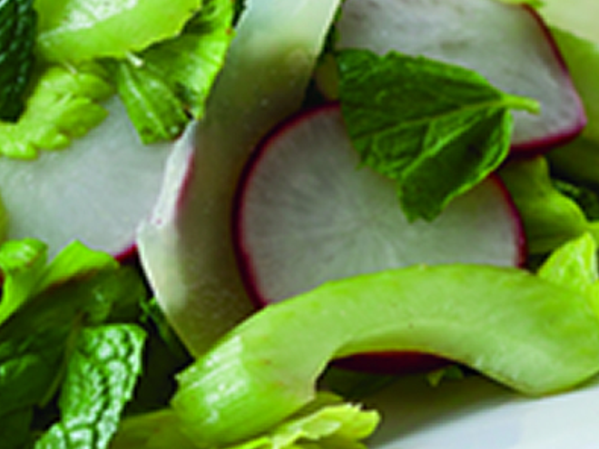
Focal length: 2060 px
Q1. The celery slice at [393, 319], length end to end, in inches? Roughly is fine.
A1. 2 in.

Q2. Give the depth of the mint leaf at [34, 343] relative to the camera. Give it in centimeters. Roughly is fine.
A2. 23 cm.

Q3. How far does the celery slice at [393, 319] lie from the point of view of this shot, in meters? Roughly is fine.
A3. 0.22 m.

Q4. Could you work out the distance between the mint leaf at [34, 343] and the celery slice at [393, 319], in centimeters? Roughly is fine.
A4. 4 cm.

